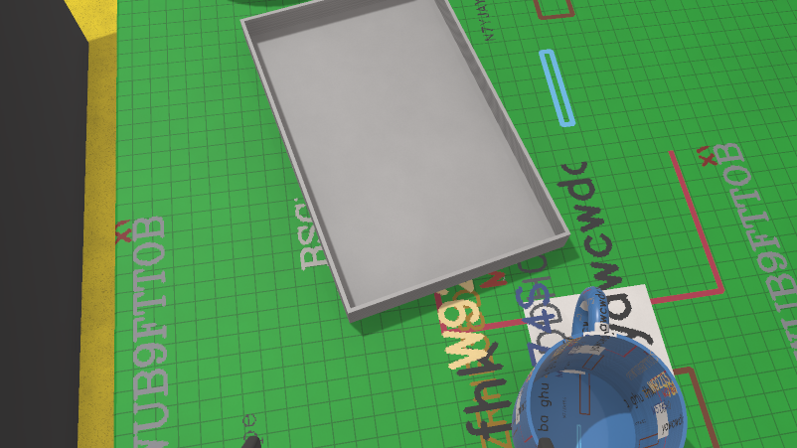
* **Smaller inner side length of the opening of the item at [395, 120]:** 5.1 inches
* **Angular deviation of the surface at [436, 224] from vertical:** 90°
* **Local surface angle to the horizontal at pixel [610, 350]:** 89°
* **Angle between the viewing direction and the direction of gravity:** 26°
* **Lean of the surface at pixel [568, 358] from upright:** 4°
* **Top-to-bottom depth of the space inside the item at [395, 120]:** 0.6 inches
